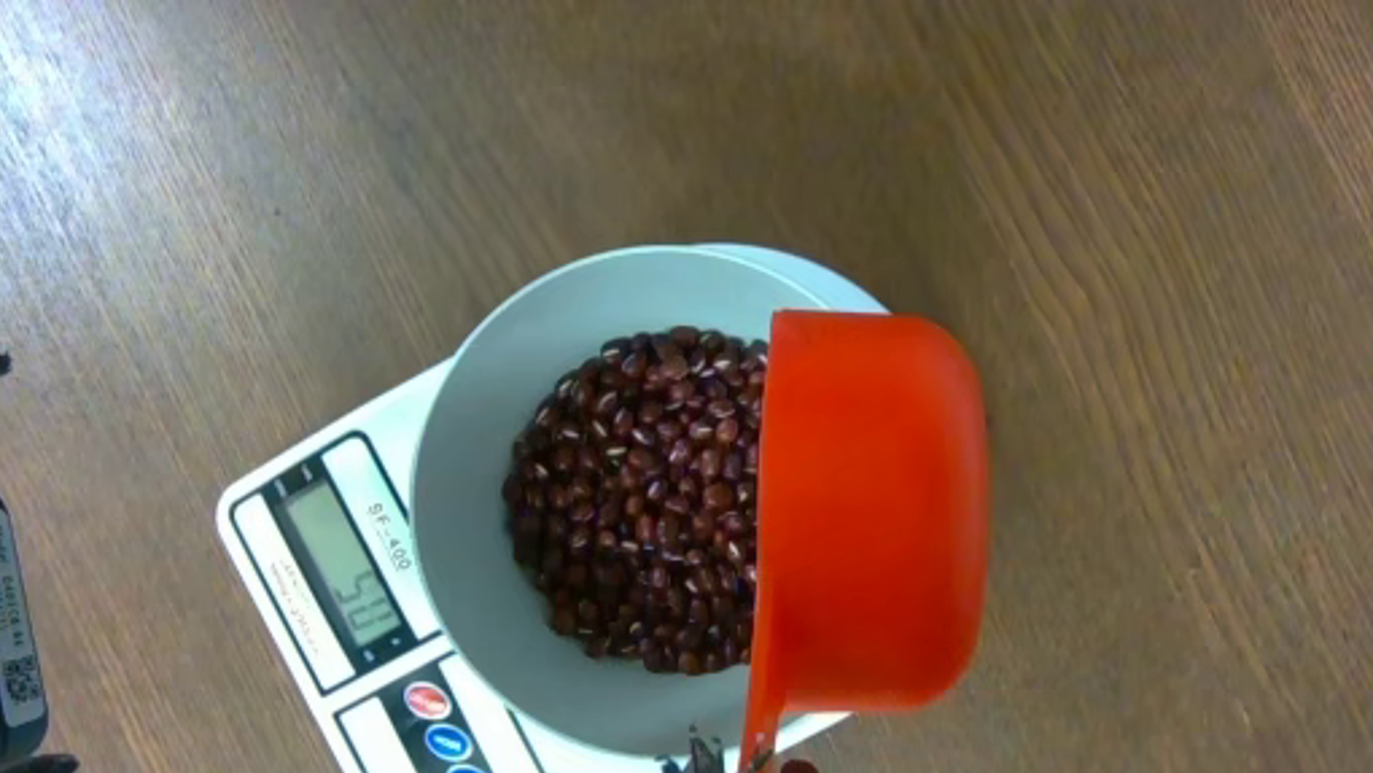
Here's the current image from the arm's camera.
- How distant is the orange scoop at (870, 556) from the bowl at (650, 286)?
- 14.2 cm
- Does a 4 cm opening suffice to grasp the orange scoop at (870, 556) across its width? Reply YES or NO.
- YES
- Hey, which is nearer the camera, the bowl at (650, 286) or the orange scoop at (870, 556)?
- The orange scoop
